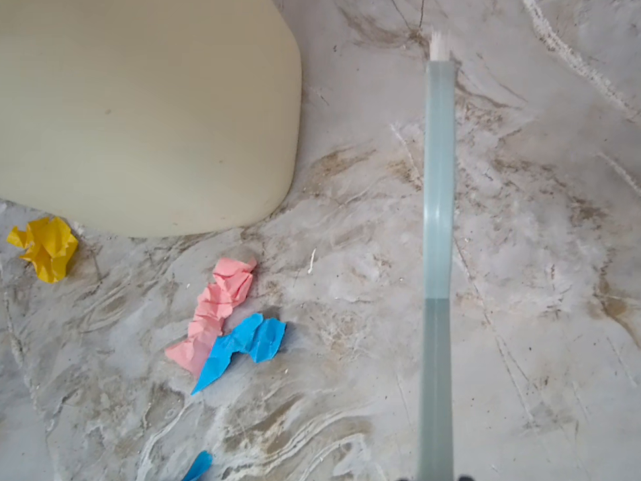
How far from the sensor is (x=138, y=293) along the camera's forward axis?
1.391ft

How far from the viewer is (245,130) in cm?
31.8

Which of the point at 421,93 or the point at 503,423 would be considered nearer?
the point at 503,423

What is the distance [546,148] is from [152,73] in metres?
0.241

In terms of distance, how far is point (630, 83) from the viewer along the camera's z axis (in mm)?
270

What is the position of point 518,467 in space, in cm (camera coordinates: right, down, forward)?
(11.7, 12.7, 24.2)

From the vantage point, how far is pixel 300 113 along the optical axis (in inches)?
15.31

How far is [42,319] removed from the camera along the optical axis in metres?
0.467

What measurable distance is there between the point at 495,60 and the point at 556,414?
0.803 ft

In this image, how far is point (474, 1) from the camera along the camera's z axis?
13.78 inches

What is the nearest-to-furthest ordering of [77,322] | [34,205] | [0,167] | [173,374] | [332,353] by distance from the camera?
[0,167], [332,353], [34,205], [173,374], [77,322]

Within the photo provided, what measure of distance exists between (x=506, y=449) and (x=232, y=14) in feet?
1.001

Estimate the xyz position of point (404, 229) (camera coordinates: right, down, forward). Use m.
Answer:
(0.063, -0.007, 0.322)

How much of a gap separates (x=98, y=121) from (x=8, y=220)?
34.1cm

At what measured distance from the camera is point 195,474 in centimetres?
33.5

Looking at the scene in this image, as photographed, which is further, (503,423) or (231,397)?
(231,397)

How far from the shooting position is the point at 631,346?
22.8 cm
